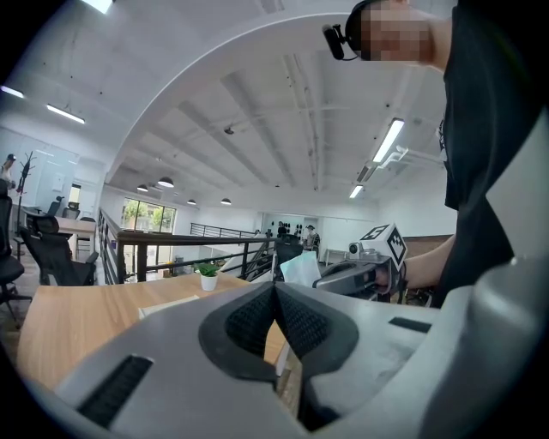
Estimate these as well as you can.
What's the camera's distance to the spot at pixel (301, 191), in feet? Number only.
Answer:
20.2
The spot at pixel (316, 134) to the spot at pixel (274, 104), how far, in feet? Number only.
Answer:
3.8
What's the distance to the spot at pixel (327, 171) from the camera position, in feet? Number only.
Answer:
14.4
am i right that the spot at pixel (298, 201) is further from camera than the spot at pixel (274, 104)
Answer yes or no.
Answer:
yes
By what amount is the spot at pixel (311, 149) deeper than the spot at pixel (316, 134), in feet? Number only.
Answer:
1.7
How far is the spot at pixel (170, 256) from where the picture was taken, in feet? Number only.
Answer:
17.5
